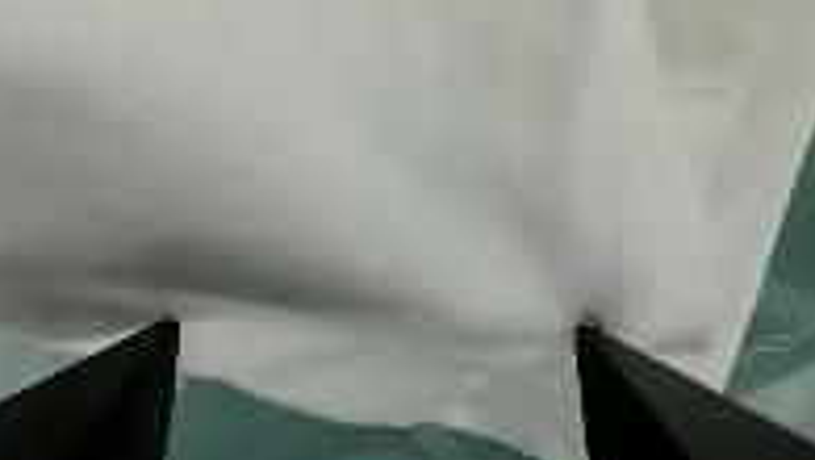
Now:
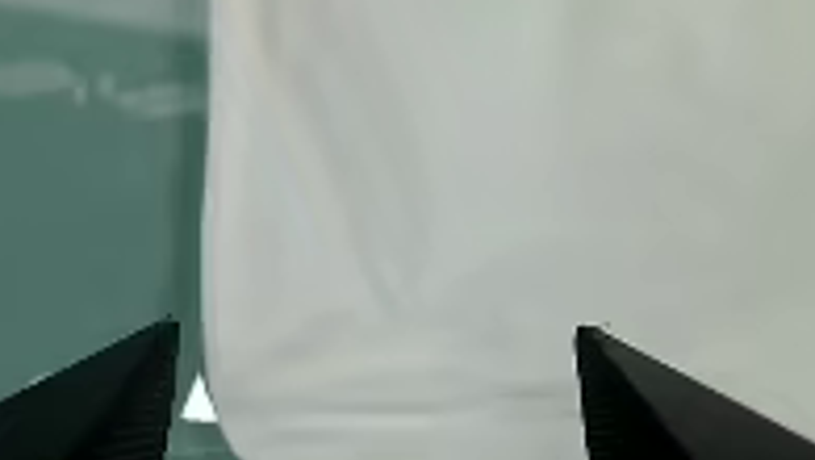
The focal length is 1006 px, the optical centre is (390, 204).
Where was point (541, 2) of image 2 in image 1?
out of view
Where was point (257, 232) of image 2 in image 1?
out of view
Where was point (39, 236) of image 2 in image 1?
out of view
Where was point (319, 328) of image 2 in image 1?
out of view
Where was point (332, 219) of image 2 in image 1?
out of view
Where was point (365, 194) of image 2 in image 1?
out of view
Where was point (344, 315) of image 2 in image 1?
out of view
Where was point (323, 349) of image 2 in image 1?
out of view
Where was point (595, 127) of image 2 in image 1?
out of view
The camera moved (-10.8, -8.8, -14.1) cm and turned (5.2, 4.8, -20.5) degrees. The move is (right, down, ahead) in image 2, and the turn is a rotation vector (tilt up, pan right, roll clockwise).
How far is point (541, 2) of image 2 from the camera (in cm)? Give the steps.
Match in image 1: out of view, so can't triangulate
Estimated depth ≈ 28.5 cm
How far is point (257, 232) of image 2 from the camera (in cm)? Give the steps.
Match in image 1: out of view, so can't triangulate
Estimated depth ≈ 27.3 cm
